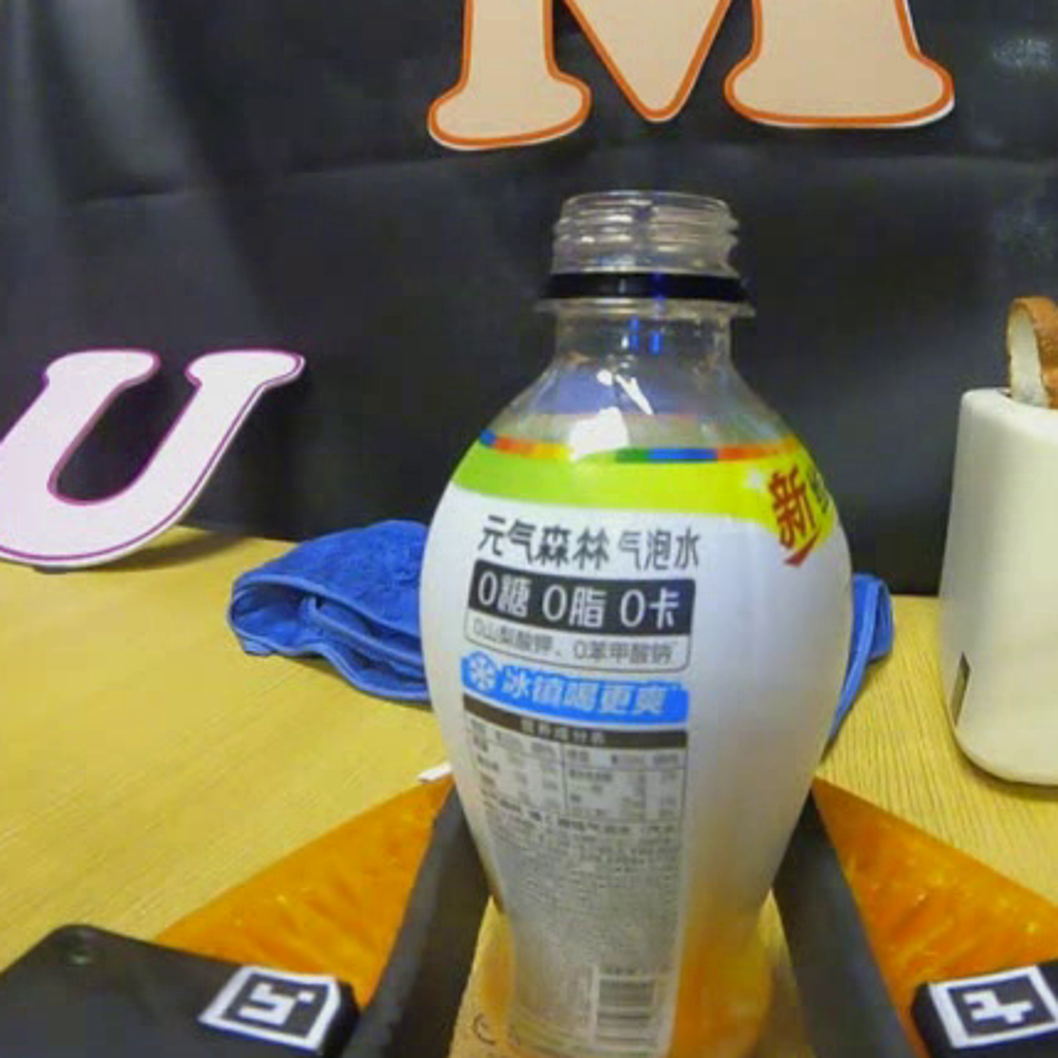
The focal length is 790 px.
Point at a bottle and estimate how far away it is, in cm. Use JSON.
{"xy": [632, 565], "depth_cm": 9.4}
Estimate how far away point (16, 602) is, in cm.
41.4
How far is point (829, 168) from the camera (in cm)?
49.3
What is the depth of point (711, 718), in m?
0.094
